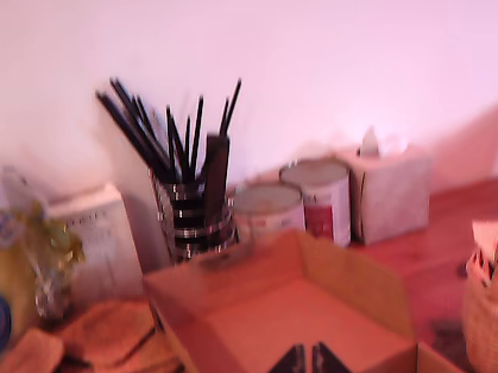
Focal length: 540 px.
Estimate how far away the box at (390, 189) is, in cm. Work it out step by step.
Physical size ≈ 12.0 cm
Endpoints: (351, 198), (430, 181)
Size in pixels = sqrt((430 - 351)^2 + (198 - 181)^2) = 81 px
Distance = focal length * physical size / size in pixels = 540 * 12.0 / 81 = 80.0 cm
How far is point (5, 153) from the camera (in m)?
0.630
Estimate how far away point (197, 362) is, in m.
0.520
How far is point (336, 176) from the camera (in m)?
0.742
